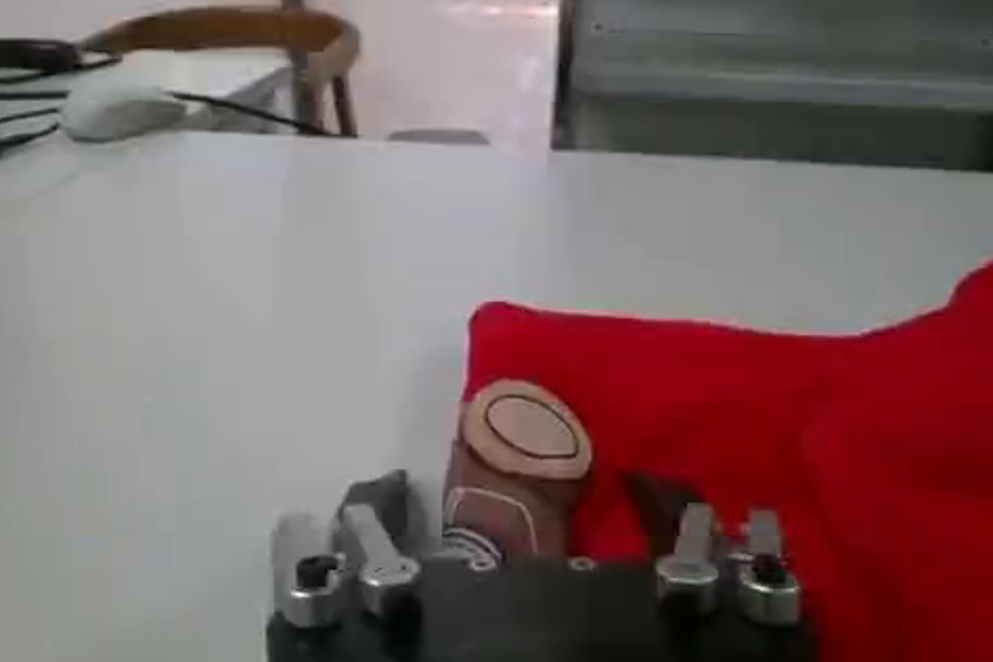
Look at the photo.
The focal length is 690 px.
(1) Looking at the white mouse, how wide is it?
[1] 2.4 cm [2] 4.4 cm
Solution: [2] 4.4 cm
